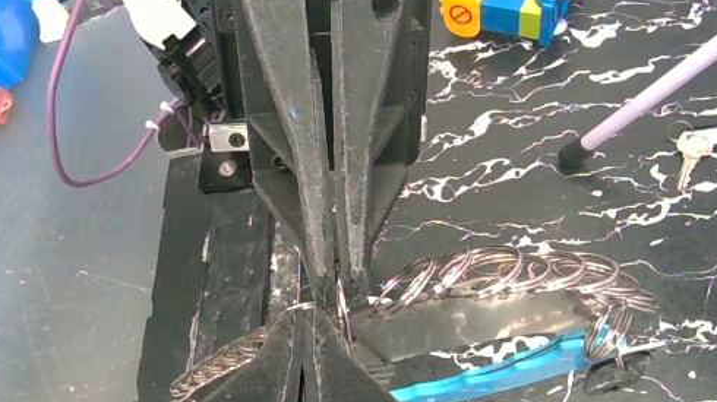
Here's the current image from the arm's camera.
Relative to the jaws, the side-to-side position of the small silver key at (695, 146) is 31 cm to the right.
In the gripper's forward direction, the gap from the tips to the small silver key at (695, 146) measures 28 cm.
